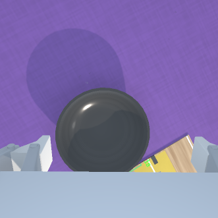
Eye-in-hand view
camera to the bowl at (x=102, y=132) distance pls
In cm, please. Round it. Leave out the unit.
25
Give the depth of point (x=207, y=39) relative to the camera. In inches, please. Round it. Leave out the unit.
10
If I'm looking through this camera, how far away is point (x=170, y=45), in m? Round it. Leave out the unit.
0.24
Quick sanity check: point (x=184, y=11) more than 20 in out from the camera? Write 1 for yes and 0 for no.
0
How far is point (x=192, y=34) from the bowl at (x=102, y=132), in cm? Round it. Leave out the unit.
17
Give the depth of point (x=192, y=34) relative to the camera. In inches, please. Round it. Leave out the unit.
10
